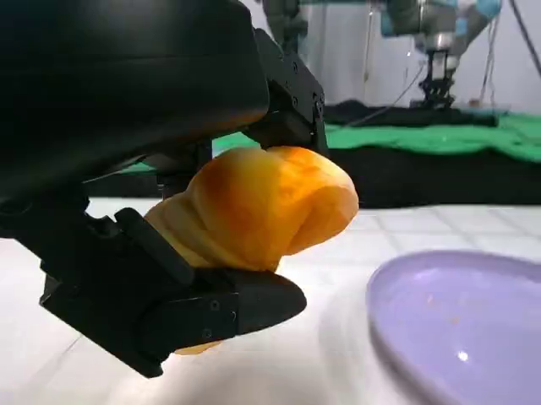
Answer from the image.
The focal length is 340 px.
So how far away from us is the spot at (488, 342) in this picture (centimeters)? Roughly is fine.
22 cm
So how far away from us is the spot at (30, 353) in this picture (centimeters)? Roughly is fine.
22 cm
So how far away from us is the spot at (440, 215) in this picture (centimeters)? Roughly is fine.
49 cm
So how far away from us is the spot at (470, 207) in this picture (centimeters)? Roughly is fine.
52 cm
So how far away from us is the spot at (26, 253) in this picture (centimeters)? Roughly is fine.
37 cm
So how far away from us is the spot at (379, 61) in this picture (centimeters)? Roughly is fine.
140 cm
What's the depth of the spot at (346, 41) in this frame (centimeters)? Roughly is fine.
140 cm
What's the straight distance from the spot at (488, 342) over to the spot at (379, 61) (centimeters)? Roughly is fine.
140 cm
